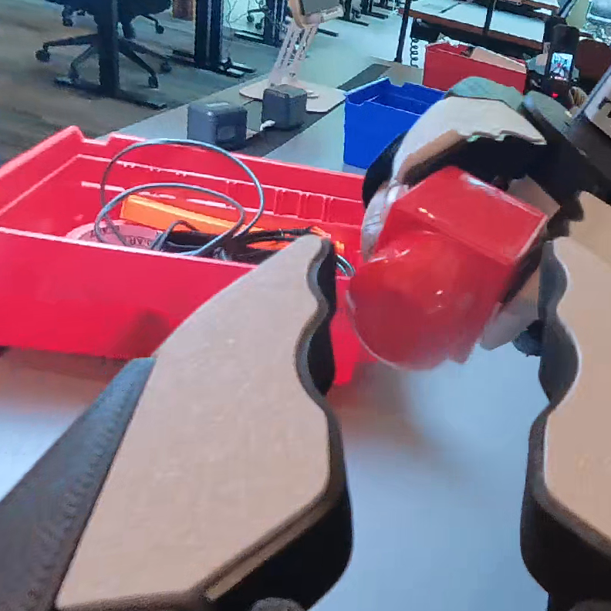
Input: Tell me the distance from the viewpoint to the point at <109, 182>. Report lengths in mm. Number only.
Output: 638
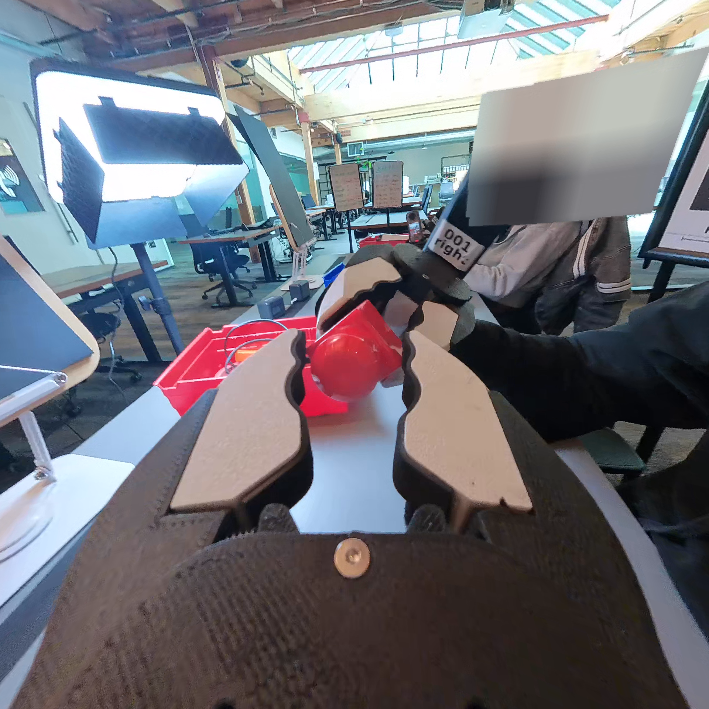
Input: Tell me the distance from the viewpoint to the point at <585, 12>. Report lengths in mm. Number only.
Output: 4049
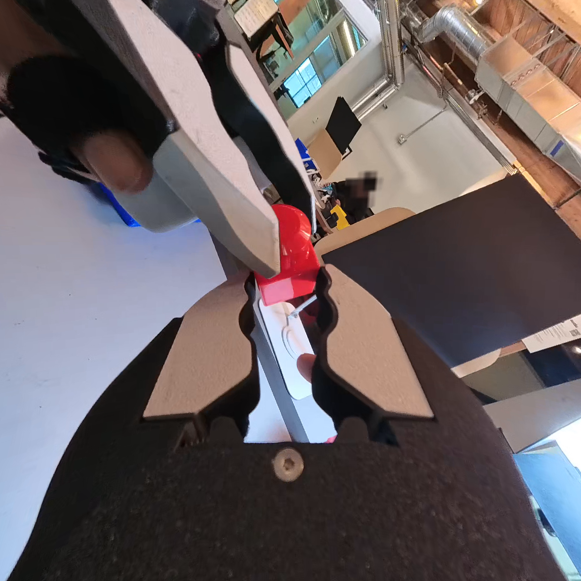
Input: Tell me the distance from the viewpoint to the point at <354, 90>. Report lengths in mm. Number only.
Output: 4625
